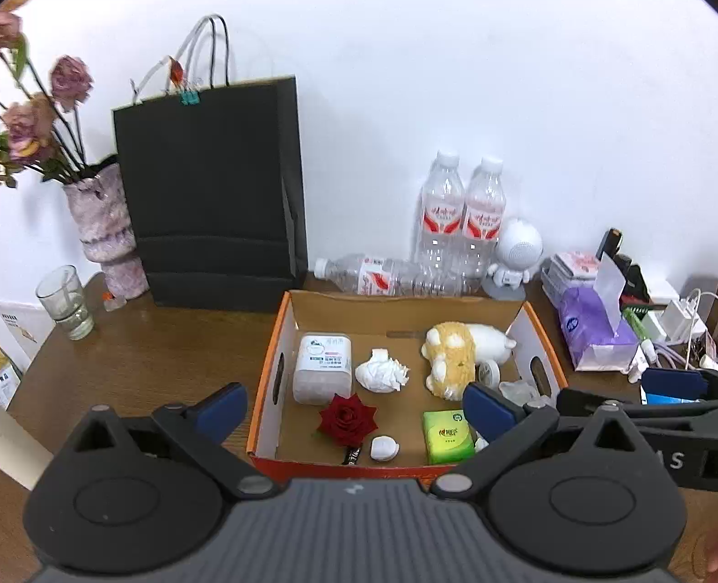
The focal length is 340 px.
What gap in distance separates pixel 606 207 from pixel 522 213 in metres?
0.18

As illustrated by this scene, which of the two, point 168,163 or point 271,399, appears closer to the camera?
point 271,399

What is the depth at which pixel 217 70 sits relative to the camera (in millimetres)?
382

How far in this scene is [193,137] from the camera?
34.7 cm

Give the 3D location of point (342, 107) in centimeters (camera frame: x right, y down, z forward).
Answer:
(-2.2, -25.9, 42.6)

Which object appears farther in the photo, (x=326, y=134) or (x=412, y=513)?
(x=326, y=134)

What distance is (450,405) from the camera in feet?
1.24

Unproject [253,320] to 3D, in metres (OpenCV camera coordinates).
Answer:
(-0.157, 0.043, 0.486)

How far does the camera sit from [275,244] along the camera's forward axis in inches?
16.92

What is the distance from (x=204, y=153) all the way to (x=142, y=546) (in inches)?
16.43

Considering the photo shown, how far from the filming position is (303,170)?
48.9 centimetres

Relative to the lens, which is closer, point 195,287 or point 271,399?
point 271,399

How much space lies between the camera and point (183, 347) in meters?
0.44

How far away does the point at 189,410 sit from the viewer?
0.313 ft

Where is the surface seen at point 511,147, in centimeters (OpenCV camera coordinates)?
(23.3, -22.1, 44.8)

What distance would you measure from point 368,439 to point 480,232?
13.02 inches

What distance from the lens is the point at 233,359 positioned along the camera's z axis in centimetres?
42.6

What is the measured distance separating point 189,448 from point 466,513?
2.47 inches

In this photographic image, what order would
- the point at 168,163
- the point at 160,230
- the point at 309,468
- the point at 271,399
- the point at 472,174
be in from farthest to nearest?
1. the point at 472,174
2. the point at 160,230
3. the point at 168,163
4. the point at 271,399
5. the point at 309,468

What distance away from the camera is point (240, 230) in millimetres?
421

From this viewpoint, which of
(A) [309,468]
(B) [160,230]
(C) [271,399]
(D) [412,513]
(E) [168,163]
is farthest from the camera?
(B) [160,230]

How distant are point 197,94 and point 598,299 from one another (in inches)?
24.02

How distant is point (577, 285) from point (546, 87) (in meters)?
0.32
